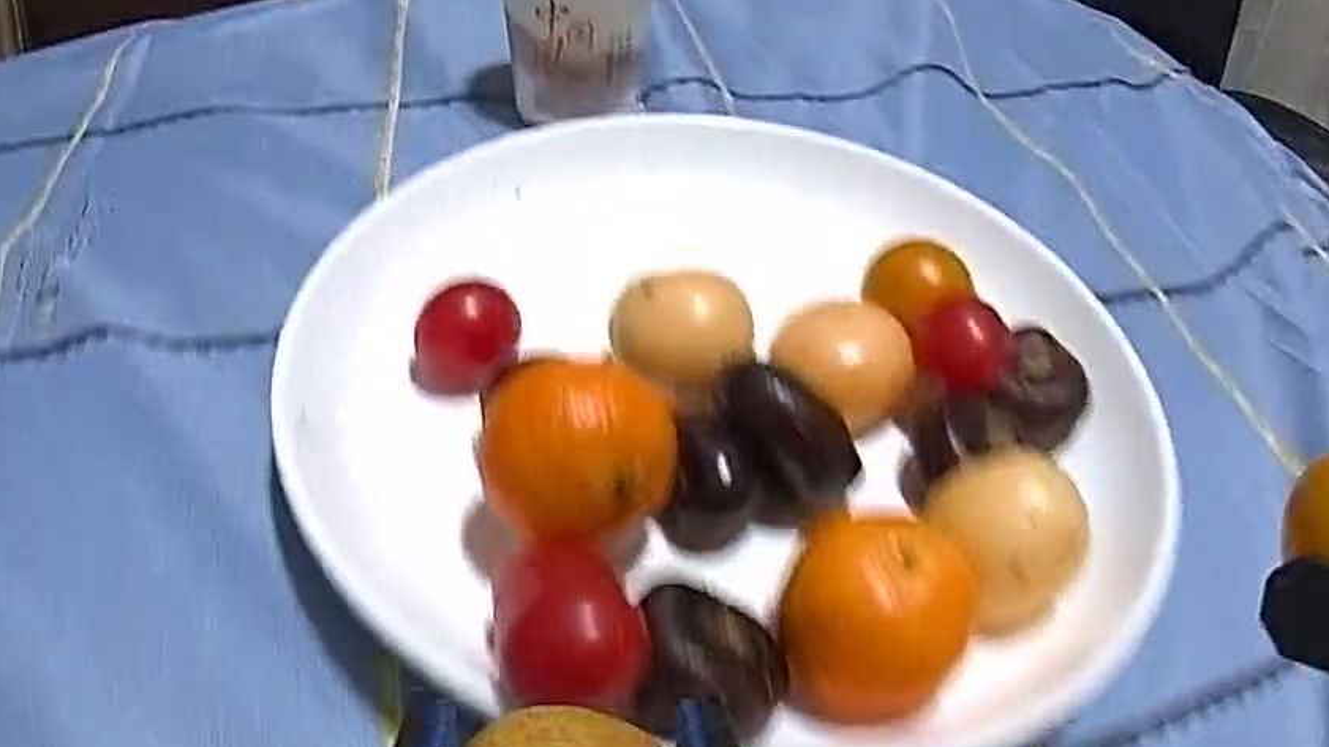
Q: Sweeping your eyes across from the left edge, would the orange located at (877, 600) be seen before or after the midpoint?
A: after
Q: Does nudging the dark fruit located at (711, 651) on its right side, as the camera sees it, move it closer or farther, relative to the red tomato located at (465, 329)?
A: closer
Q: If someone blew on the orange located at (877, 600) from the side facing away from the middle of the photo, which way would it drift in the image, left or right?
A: left
